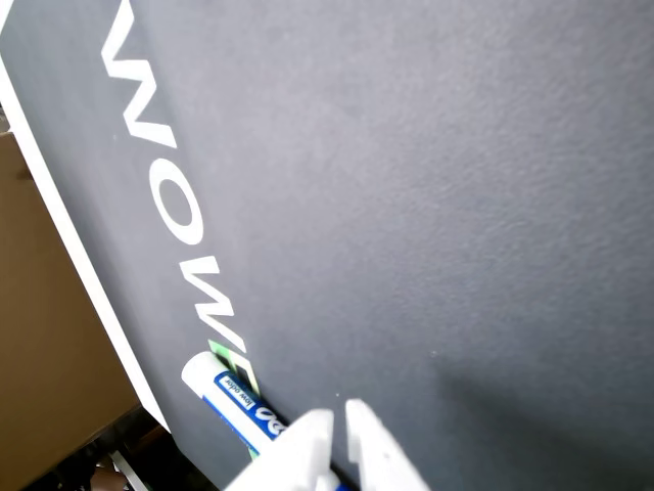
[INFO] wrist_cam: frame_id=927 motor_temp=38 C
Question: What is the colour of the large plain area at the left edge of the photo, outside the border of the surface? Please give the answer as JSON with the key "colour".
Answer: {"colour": "brown"}

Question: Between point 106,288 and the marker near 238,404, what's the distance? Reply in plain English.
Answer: Best guess: 20.5 cm.

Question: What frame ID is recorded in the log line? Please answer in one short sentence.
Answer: The recorded frame ID is 927.

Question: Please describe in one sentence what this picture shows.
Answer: The picture shows a white and blue marker lying beside white printed letters on a dark grey surface, with the tips of a white gripper at the bottom edge and a brown area at the left.

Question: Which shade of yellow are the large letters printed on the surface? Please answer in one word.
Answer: White.

